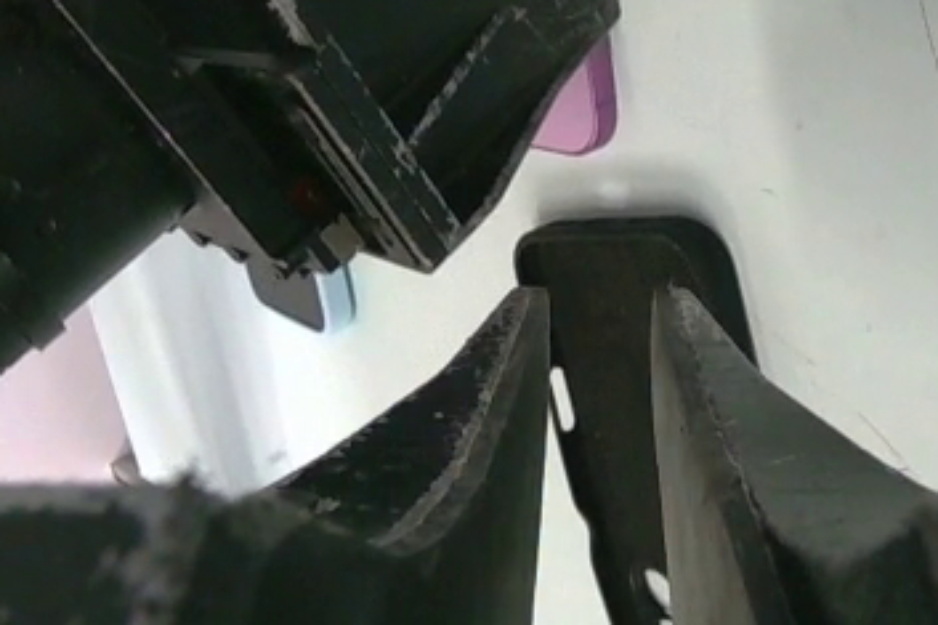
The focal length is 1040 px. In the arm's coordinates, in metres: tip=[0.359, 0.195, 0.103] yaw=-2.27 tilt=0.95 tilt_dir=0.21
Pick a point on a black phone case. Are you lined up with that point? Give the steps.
Black phone case: pixel (604, 269)
Spot straight below the gripper: (924, 145)
Error right in the picture ≈ -0.087 m
Error up in the picture ≈ -0.057 m
Picture right, in the arm's axes = (cos(yaw), sin(yaw)) = (cos(-2.27), sin(-2.27)) = (-0.644, -0.765)
Picture up, in the arm's axes = (-sin(yaw), cos(yaw)) = (0.765, -0.644)
Move = error right × picture right + error up × picture up = -0.087 × (-0.644, -0.765) + (-0.057) × (0.765, -0.644) = (0.012, 0.103) m
Target = tip + move = (0.359, 0.195) + (0.012, 0.103) = (0.371, 0.298) m
Distance to move = √(0.012² + 0.103²) = 0.104 m
Lined up (within 0.02 m)? 0.104 ≥ 0.02, so no
